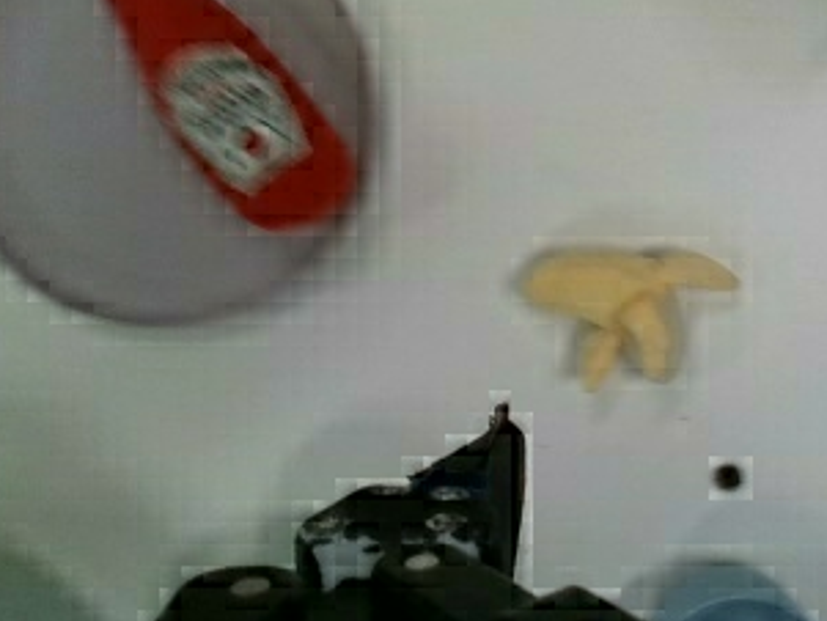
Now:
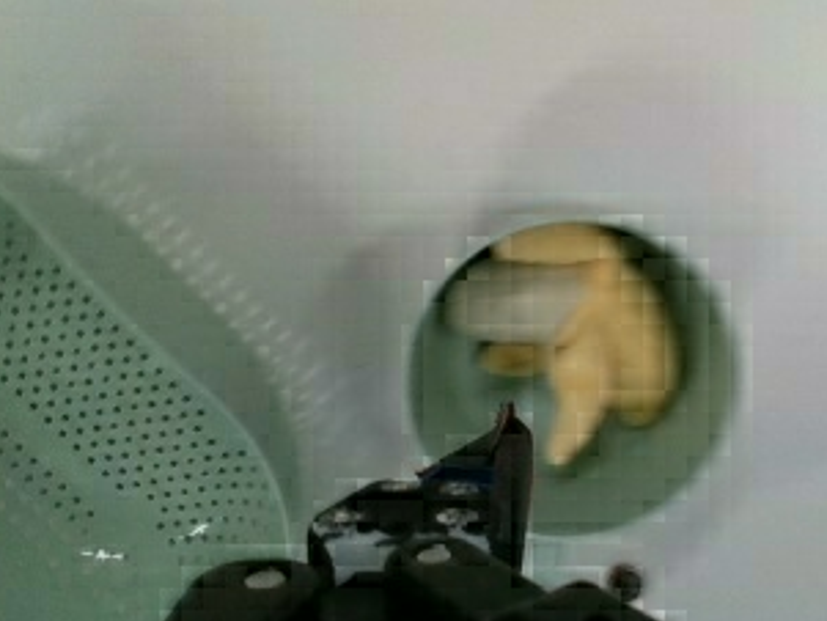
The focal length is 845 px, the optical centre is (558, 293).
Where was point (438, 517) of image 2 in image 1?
on the gripper
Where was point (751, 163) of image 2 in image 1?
out of view
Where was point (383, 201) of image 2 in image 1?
out of view
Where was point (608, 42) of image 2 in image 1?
out of view
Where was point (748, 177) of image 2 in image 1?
out of view
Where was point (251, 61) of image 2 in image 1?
out of view
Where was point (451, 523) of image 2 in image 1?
on the gripper
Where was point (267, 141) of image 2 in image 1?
out of view
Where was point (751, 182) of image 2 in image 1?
out of view
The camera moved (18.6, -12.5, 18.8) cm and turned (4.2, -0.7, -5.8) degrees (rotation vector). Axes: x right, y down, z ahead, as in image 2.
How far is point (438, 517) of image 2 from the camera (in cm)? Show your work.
Match in image 1: it moves with the camera, so can't triangulate
Depth by eye ≈ 11.7 cm
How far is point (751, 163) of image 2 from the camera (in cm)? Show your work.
Match in image 1: out of view, so can't triangulate
Depth by eye ≈ 35.3 cm
